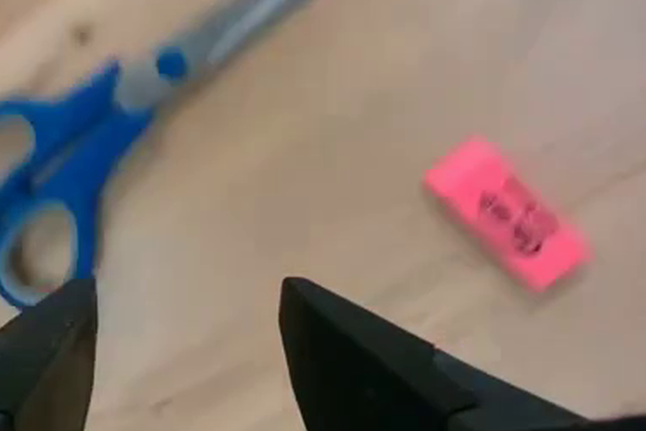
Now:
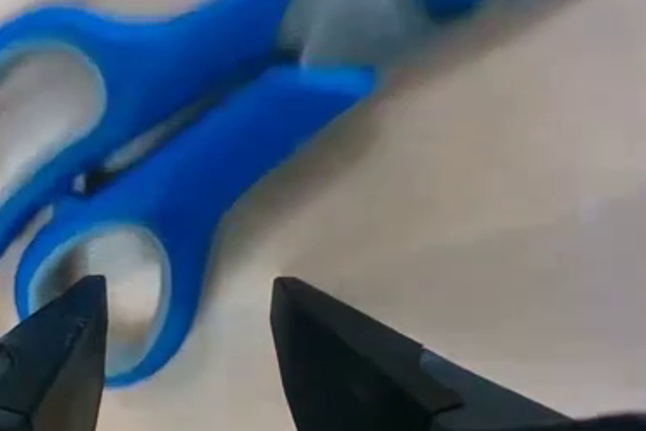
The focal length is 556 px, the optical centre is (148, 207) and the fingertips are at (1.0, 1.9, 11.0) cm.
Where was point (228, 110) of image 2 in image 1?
[95, 137]
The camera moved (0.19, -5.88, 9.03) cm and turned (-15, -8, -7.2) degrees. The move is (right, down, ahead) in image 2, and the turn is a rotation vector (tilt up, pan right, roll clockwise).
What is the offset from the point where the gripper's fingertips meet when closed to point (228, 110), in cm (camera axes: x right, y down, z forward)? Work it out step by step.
Match in image 1: (95, 137)
Lens distortion: small
Without the rotation = (95, 137) rotated by (15, 8, 7.2) degrees = (192, -21)
Parallax in y = -21 - 110 = -131 px
Pixels from centre = -21 - 207 = -228 px
Depth = (focal length * move down - pixels from centre * move ahead) / parallax = (556 * (-5.88) - (-228) * 9.03) / (-131) = (-3269.28 - (-2058.84)) / (-131) = -1210.44 / (-131) = 9.2 cm
Right of the camera = (x - centre x) * depth / focal length = (228 - 148) * 9.2 / 556 = 1.3 cm
Down from the camera = (y - centre y) * depth / focal length = (110 - 207) * 9.2 / 556 = -1.6 cm
Offset = (right, down, depth) - fingertips = (1.3, -1.6, 9.2) - (1.0, 1.9, 11.0) = (0.3, -3.5, -1.8) cm
Between the fingers? no
